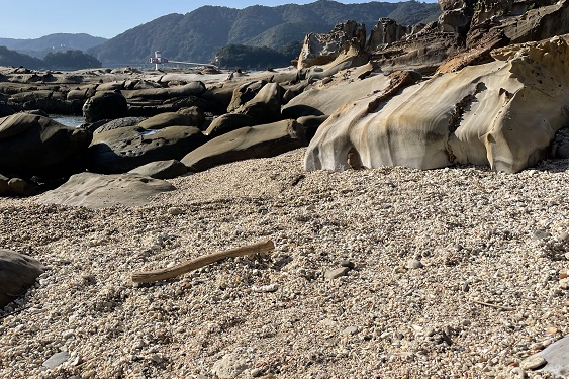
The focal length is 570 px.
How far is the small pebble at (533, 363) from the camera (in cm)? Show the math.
Opposite edges: (522, 368), (544, 358)
Physical span ≈ 12.7 cm
Apparent span = √((544 − 522)² + (368 − 358)²) = 24 px
Depth = focal length × physical span ÷ apparent span = 570 × 12.7 ÷ 24 = 301.6 cm
